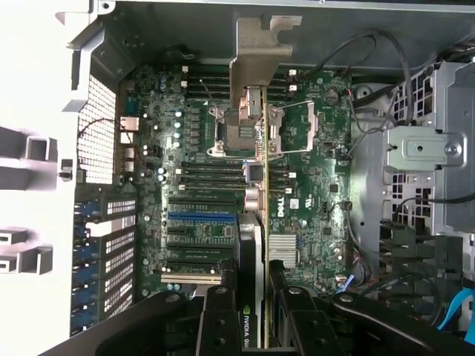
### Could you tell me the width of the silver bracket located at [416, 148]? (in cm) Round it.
5 centimetres

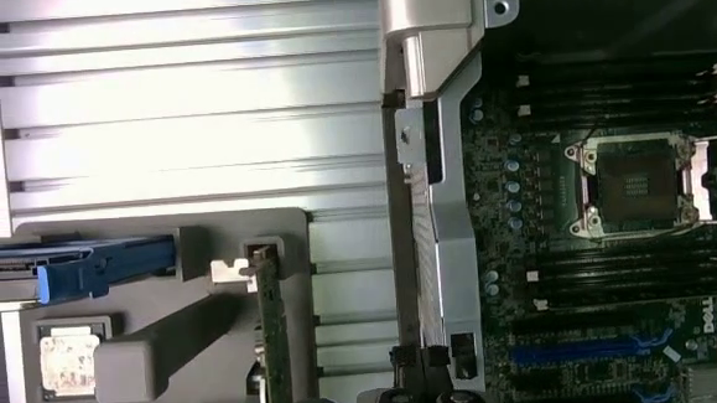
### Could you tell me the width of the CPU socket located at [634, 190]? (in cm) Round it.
8 centimetres

